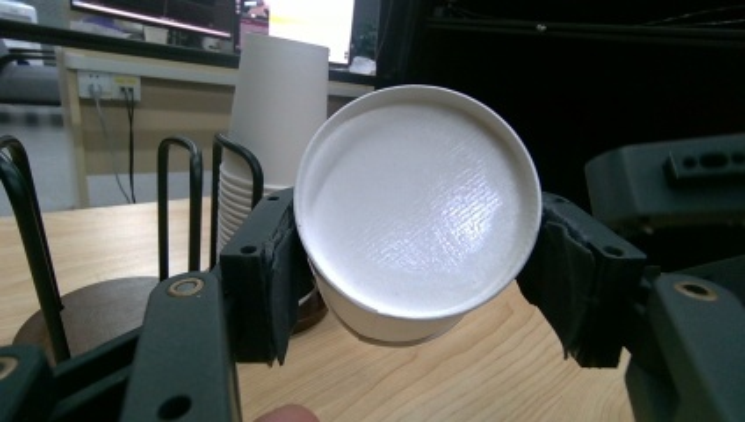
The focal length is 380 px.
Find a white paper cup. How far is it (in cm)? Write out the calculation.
Position in the image: (417, 187)
Endpoints: (317, 274), (514, 133)
Span in pixels = sqrt((514 - 317)**2 + (274 - 133)**2) = 242 px
Physical span ~ 5.9 cm
Distance from the camera = focal length * physical span / span in pixels = 380 * 5.9 / 242 = 9.3 cm
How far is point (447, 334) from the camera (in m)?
0.309
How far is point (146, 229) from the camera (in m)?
0.384
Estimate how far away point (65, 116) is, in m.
1.263
